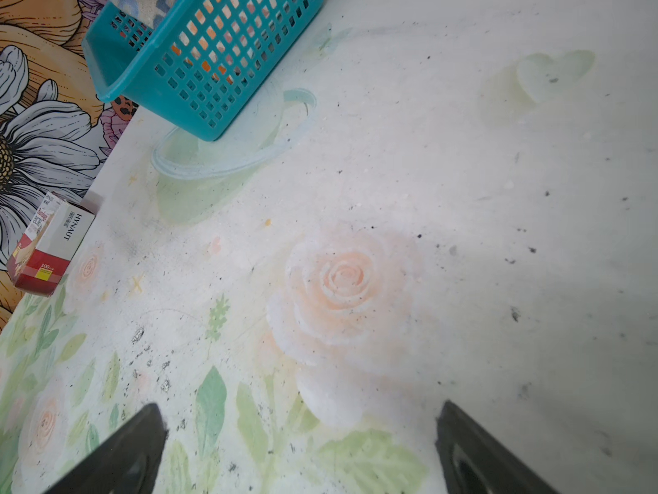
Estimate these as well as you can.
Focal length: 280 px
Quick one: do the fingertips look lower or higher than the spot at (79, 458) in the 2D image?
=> higher
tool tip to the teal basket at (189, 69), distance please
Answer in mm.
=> 281
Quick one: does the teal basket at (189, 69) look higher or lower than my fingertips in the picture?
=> higher
